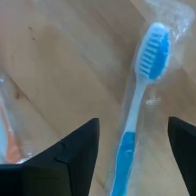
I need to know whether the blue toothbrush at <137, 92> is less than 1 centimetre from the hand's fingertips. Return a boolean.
False
